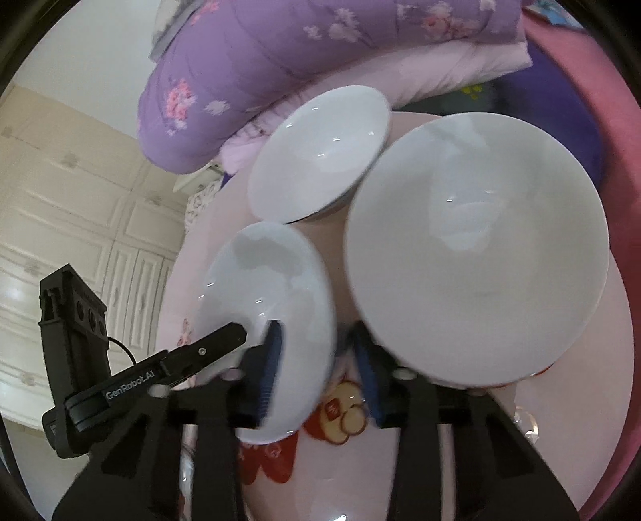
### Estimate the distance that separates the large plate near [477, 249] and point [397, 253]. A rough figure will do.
4 centimetres.

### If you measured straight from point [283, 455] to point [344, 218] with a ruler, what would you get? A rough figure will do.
21 centimetres.

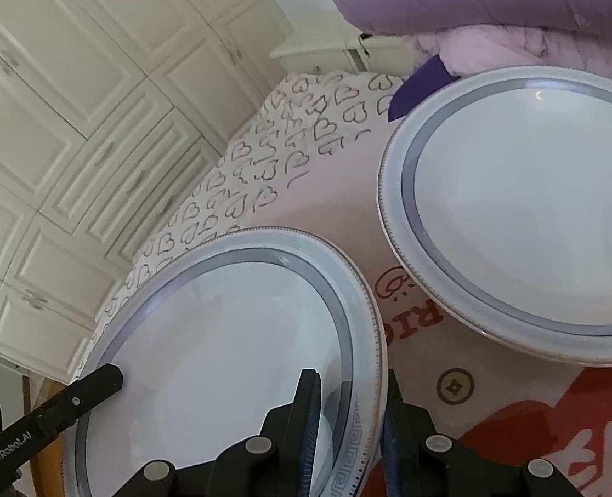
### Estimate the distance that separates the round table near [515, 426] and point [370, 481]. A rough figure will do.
7 centimetres.

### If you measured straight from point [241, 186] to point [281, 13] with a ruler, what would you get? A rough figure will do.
120 centimetres.

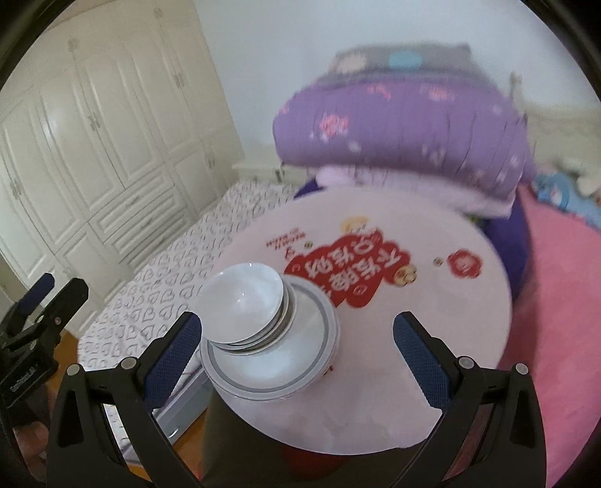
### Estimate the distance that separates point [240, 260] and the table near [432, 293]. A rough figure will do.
38 centimetres.

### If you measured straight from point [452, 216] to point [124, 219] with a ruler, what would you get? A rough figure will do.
197 centimetres.

